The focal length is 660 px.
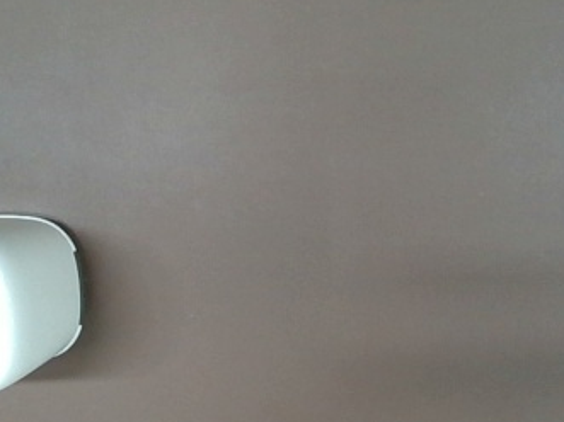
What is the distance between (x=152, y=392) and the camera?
0.62m

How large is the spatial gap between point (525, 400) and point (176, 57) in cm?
46.0

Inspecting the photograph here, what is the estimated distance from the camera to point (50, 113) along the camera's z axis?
61.8cm

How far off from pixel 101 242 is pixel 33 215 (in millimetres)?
69

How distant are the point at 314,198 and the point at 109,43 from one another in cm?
23.3

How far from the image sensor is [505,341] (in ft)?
2.04

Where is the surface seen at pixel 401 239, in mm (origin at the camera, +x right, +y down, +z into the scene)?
(110, 27, 619)

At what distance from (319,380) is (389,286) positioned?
4.40 inches

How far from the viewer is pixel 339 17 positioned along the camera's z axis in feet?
2.01

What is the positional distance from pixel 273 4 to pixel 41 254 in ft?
0.98

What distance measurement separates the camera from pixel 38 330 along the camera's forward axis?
1.659ft

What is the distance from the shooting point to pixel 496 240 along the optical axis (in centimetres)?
61.8

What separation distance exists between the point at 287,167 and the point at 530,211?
0.23 metres

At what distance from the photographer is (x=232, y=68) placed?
0.61 m

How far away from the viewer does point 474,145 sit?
616 millimetres

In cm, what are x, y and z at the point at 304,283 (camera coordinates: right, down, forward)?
(2.1, 6.9, 62.0)

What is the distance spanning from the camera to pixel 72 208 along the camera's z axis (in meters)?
0.62

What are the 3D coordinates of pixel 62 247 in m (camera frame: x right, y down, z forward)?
(-0.197, 0.033, 0.588)
